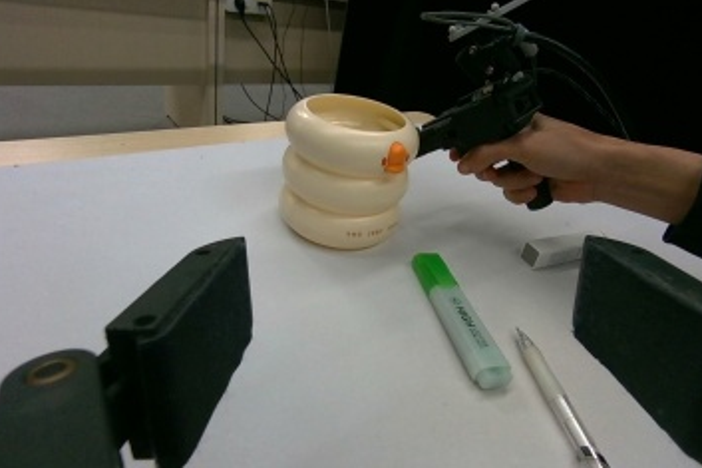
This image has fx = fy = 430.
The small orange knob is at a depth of 303 millimetres.
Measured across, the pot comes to 96 millimetres.
